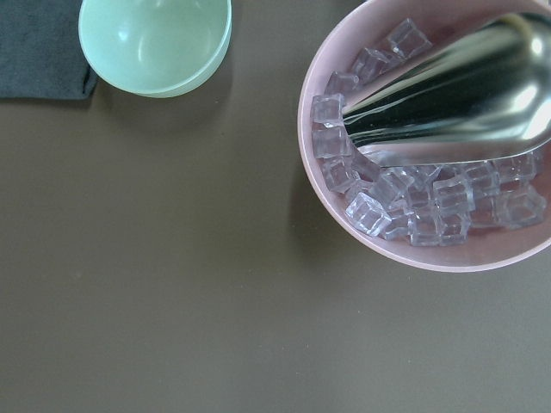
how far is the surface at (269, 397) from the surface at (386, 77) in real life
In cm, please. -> Approx. 28.3 centimetres
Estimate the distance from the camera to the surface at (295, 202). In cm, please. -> Approx. 36.6 centimetres
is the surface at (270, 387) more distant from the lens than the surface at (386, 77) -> Yes
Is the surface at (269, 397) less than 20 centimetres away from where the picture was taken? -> No
